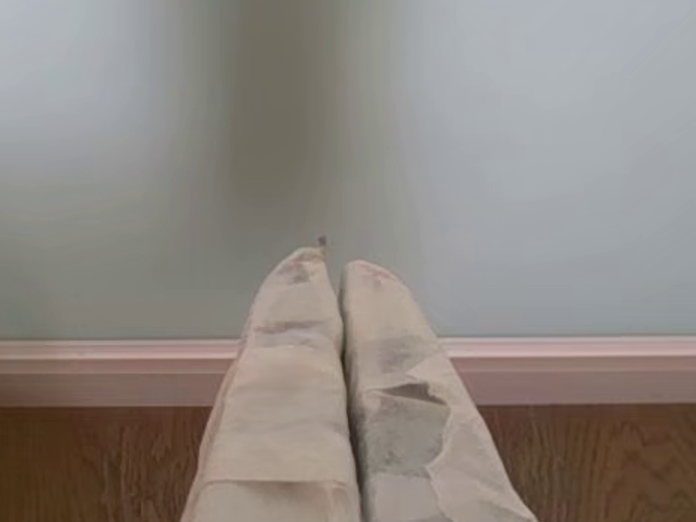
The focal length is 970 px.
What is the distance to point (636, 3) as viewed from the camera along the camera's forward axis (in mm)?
564

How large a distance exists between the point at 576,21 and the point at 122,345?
0.45 metres

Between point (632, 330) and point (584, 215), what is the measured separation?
0.587 ft

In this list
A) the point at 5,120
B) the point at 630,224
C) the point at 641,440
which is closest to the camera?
the point at 5,120

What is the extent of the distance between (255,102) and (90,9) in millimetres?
116

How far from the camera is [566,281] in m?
0.78

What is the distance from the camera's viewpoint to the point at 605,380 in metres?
0.89

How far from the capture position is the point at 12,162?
2.045 ft

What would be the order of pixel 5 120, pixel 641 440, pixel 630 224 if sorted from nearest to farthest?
pixel 5 120 < pixel 630 224 < pixel 641 440

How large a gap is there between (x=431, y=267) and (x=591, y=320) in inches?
6.55

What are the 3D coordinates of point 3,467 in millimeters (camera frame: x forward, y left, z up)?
(820, 306, -183)

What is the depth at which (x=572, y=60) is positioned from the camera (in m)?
0.59

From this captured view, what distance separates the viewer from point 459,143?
0.64m

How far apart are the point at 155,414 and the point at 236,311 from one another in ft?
0.51

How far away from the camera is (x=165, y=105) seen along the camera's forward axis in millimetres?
595

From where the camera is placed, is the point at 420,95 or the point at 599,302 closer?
the point at 420,95

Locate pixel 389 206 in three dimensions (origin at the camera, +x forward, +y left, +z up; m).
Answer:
(0.686, -0.027, 0.037)

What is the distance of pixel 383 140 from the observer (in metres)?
0.64

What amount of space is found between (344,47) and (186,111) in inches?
4.15

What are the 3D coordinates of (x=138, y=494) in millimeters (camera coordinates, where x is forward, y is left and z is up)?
(819, 184, -204)

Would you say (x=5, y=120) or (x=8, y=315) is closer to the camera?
(x=5, y=120)

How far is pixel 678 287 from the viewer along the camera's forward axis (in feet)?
2.63

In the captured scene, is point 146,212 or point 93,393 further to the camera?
point 93,393
